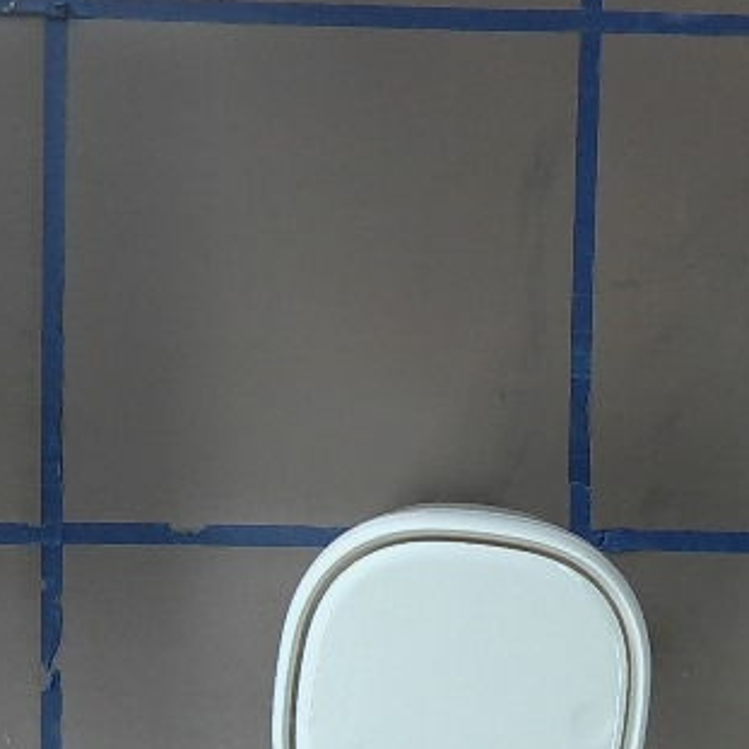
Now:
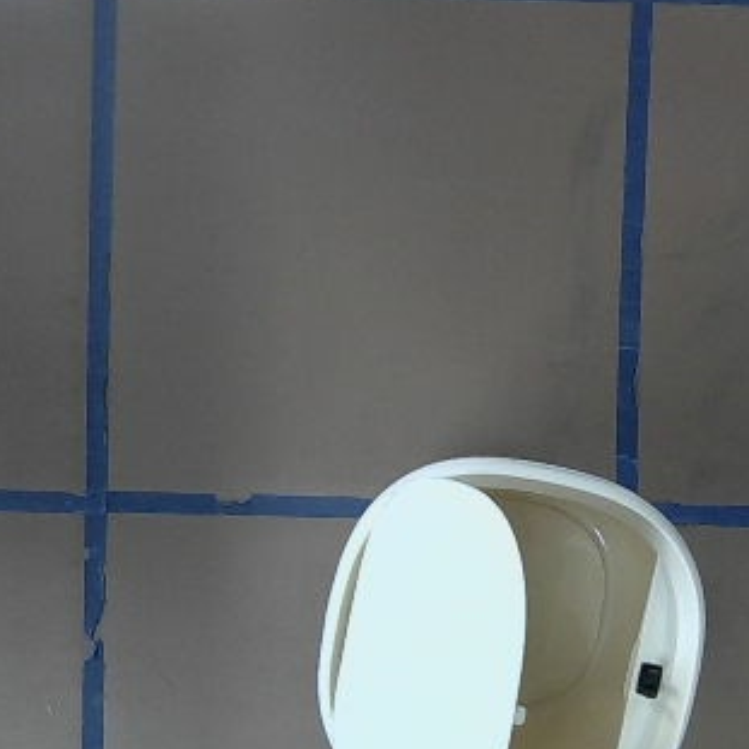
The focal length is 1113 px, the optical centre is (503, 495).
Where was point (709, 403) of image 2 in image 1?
[661, 429]
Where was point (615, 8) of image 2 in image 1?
[563, 38]
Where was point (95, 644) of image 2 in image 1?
[52, 674]
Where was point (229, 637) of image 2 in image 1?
[186, 666]
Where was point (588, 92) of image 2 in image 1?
[538, 122]
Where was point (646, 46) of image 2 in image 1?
[595, 76]
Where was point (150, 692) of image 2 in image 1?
[107, 722]
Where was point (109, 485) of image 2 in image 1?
[64, 516]
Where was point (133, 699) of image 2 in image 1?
[90, 729]
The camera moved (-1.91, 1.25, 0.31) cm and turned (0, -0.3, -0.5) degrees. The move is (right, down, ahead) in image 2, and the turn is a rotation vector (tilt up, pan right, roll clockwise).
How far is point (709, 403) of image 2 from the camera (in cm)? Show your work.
In image 1: (661, 429)
Lens distortion: small
Without the rotation = (661, 429) rotated by (0, 0.3, 0.5) degrees = (668, 430)
Disparity in x = 668 − 709 = -41 px
Pixels from centre = 668 − 503 = 165 px
Depth = (focal length × move right − pixels from centre × move ahead) / disparity = (1113 × (-1.91) − 165 × 0.31) / (-41) = (-2125.83 − 51.15) / (-41) = -2176.98 / (-41) = 53.1 cm
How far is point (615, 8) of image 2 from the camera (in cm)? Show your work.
In image 1: (563, 38)
Lens distortion: small
Without the rotation = (563, 38) rotated by (0, 0.3, 0.5) degrees = (573, 38)
Disparity in x = 573 − 615 = -42 px
Pixels from centre = 573 − 503 = 70 px
Depth = (focal length × move right − pixels from centre × move ahead) / disparity = (1113 × (-1.91) − 70 × 0.31) / (-42) = (-2125.83 − 21.7) / (-42) = -2147.53 / (-42) = 51.1 cm
